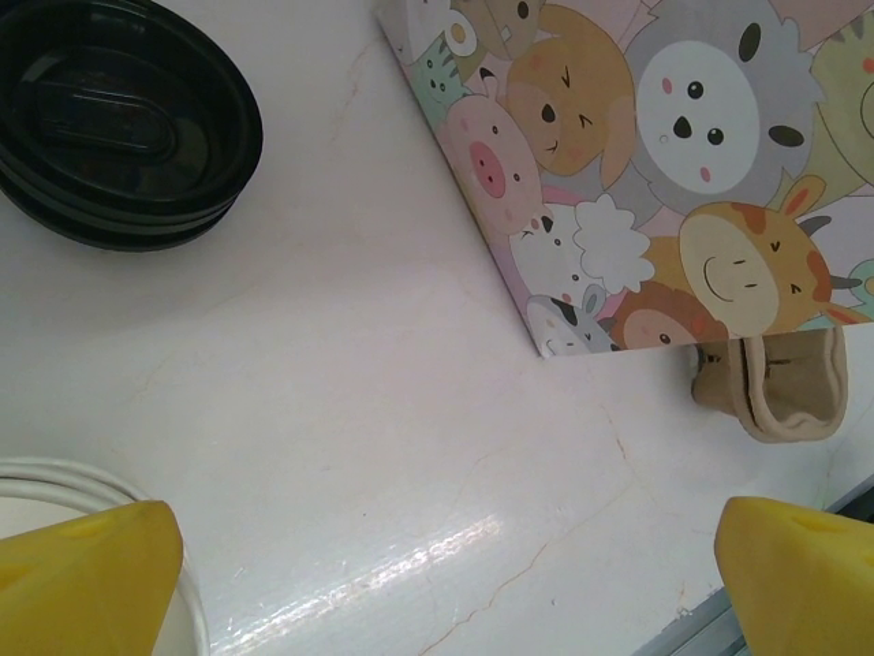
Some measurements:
In this wrist photo, which way must the cartoon-printed box at (660, 160) be shifted sideways to sit at the horizontal centre?
=> left
In the photo, does the cartoon-printed box at (660, 160) lie right or left of the black lid at (131, 137)?
=> right
So if the arm pushes the gripper 270 millimeters forward, do the fingertips end up past the black lid at (131, 137) or not? Answer yes or no.
=> yes
